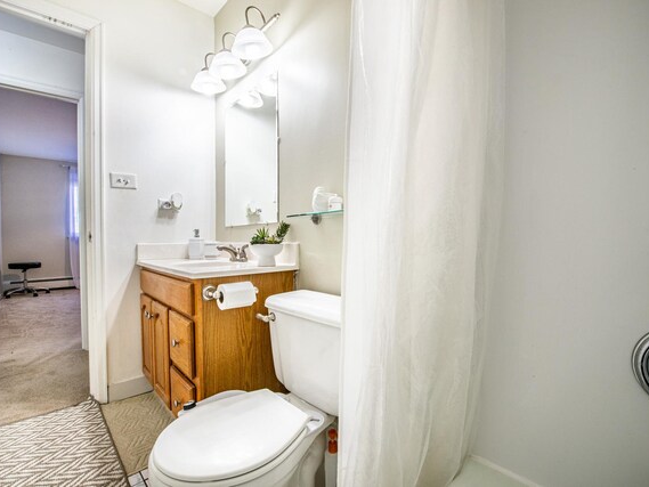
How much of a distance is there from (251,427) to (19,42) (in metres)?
3.16

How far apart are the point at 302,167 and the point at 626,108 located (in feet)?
3.65

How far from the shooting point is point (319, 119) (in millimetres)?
1358

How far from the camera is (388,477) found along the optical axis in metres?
0.62

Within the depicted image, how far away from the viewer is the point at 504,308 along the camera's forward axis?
83 centimetres

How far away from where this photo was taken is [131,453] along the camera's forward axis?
4.15ft

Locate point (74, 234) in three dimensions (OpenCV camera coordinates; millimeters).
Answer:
(-4790, -178, 5502)

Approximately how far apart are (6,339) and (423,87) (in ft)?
12.6

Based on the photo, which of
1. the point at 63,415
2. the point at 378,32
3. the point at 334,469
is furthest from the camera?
the point at 63,415

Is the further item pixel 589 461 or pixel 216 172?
pixel 216 172

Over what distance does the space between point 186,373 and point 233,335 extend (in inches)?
10.1

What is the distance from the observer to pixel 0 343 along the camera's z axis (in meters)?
2.47

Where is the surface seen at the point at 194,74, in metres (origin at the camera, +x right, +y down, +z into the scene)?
(-0.91, -1.18, 2.03)

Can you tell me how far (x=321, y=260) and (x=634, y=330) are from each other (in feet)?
3.23

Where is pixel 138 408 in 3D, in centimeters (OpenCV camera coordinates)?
(-105, 93, 162)

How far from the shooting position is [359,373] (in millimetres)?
641

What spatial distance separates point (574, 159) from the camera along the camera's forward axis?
2.39 feet

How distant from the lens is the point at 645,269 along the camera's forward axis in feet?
2.12

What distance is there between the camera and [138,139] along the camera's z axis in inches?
71.5

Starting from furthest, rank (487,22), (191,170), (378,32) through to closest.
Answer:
(191,170) > (487,22) > (378,32)

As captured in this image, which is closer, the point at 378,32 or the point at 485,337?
the point at 378,32

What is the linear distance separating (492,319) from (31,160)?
24.5 ft

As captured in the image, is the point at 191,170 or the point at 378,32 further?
the point at 191,170
